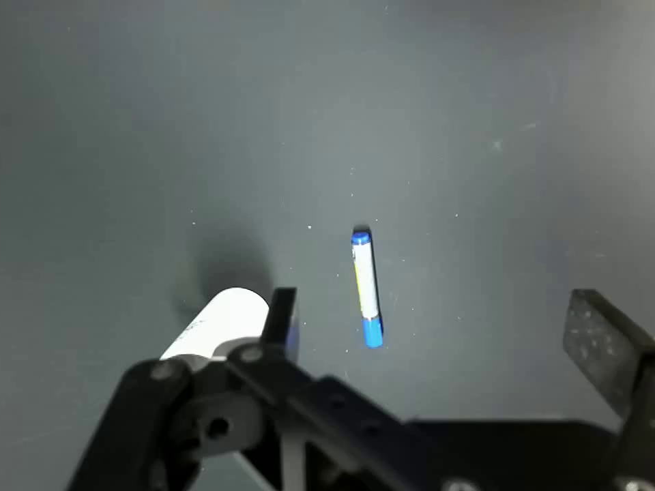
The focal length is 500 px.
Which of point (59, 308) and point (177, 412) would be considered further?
point (59, 308)

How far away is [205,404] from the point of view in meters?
0.111

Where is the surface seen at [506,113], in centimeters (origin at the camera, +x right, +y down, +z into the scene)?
(15.7, -11.6, 43.6)

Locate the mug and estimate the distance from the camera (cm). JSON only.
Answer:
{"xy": [230, 317], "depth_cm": 48.5}

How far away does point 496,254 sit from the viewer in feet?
1.600

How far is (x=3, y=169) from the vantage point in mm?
528

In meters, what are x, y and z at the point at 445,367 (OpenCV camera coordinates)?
(0.132, 0.135, 0.551)

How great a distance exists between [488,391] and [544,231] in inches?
7.80

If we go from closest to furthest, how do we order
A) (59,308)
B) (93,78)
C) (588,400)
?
(93,78) → (588,400) → (59,308)

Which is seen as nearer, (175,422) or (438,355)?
(175,422)

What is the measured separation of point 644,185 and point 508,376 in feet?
0.785

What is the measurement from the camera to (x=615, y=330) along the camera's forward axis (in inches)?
5.12

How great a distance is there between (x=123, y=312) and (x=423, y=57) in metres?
0.427

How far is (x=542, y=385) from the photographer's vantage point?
542mm

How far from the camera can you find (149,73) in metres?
0.466

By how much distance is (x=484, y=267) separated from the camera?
0.495 meters

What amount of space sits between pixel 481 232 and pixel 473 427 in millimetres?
409

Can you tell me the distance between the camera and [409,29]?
1.377ft
